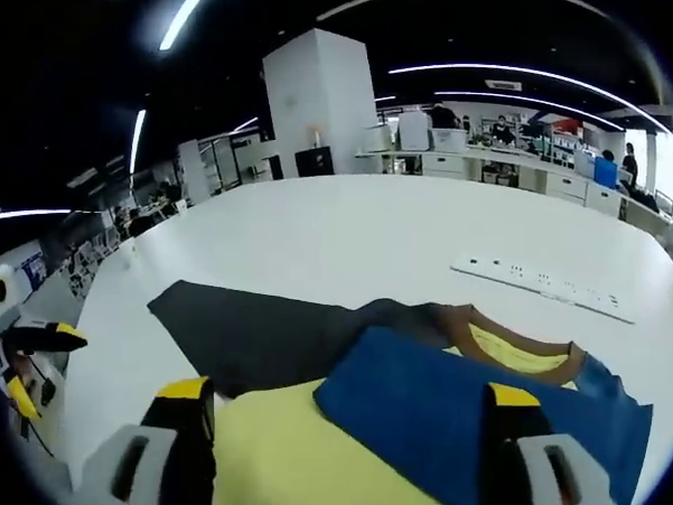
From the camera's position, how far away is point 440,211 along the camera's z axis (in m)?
0.47

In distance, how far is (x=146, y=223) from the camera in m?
3.54

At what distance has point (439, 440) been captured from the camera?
9.7 cm

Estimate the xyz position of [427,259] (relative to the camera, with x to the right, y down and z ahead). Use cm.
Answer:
(12.2, 0.8, 30.2)

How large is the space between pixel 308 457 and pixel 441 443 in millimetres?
83

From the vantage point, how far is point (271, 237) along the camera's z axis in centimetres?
46.8

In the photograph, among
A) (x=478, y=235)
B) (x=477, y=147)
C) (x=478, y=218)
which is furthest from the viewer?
(x=477, y=147)

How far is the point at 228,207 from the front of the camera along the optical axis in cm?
91.2

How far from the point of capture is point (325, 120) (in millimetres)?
2311

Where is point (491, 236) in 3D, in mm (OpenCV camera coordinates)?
(256, -32, 333)

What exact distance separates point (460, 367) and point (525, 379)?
0.187ft

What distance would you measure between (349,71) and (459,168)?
182.8 cm

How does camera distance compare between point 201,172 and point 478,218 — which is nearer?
point 478,218

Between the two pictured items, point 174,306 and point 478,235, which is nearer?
point 174,306

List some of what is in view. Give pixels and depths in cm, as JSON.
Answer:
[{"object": "white pillar", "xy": [320, 99], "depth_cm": 221.5}, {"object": "grey sleeve", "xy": [259, 329], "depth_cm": 22.8}, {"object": "yellow cloth", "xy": [276, 469], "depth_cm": 9.8}, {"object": "flat white strip", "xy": [544, 284], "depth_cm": 20.5}, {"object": "brown collar", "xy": [508, 334], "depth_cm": 15.9}]

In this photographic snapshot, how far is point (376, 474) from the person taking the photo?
90 millimetres

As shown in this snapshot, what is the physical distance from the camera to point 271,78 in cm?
241.8

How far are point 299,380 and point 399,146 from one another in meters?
2.44
